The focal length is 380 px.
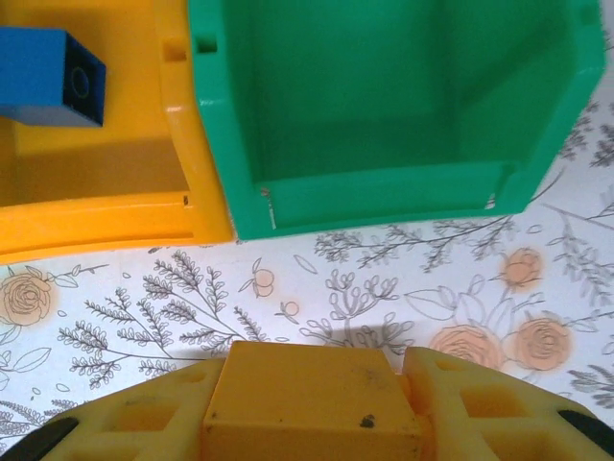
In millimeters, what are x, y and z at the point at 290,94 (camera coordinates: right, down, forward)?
(-10, -66, 183)

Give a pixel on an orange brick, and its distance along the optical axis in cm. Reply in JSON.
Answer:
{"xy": [309, 408], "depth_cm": 6.3}

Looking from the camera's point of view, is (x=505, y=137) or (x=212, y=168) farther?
(x=505, y=137)

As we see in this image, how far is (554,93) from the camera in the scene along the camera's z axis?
123mm

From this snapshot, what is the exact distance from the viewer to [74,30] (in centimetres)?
18.4

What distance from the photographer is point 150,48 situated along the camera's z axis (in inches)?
7.24

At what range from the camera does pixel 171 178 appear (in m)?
0.183

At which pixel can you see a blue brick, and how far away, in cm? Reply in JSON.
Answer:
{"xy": [43, 77], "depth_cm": 15.2}

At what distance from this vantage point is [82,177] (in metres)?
0.182

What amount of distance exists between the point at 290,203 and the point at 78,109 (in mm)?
106

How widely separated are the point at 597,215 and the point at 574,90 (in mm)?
103

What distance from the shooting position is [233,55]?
11.9 centimetres

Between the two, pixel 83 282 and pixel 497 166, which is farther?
pixel 83 282

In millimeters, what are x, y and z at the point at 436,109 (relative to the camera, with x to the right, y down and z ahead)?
(63, -59, 184)

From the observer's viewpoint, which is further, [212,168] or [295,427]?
[212,168]

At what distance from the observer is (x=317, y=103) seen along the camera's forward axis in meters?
0.184

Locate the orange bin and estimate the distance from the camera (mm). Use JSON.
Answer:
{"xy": [96, 226], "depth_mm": 148}

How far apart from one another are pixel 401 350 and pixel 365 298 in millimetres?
32

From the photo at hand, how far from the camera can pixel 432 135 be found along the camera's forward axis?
0.604ft

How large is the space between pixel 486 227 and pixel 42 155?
0.223 m
